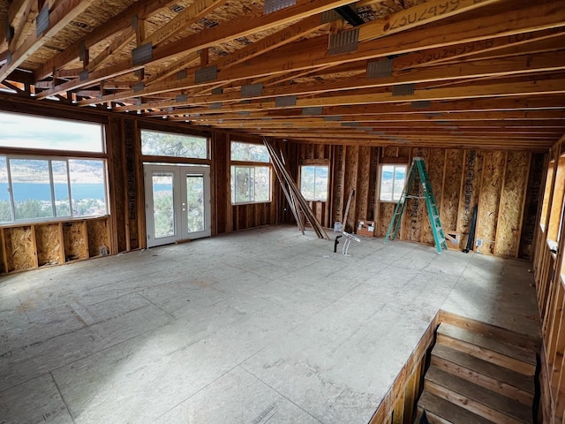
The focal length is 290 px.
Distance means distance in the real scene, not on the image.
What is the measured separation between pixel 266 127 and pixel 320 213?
441 centimetres

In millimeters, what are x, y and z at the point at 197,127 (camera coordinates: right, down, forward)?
(-2122, -2100, 7250)

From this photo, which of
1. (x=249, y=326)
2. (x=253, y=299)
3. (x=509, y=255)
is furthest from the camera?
(x=509, y=255)

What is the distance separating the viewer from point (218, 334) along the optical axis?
3291 millimetres

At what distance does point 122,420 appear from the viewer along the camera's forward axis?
2.17 metres

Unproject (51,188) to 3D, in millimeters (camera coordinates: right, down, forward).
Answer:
(-4173, -423, 5262)

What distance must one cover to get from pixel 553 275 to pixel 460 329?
1.25m

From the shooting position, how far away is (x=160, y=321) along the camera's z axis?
3527mm

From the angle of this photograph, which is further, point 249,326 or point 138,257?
point 138,257

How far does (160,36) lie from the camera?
2186mm

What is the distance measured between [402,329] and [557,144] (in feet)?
13.0

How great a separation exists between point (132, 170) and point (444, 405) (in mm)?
6709

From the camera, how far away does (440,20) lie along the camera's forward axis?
182cm

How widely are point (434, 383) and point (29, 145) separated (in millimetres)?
7010

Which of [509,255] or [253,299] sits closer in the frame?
[253,299]

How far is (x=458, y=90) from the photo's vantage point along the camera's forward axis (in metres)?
2.69

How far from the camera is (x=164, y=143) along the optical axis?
22.6 ft

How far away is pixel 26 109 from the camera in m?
4.83

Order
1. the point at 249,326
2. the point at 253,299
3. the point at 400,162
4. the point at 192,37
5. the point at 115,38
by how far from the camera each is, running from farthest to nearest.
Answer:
1. the point at 400,162
2. the point at 253,299
3. the point at 249,326
4. the point at 115,38
5. the point at 192,37

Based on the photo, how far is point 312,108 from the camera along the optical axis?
4195mm

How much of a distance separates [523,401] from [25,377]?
488 cm

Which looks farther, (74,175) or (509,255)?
(509,255)

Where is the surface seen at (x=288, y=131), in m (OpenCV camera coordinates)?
(0.13, -1.89, 6.82)
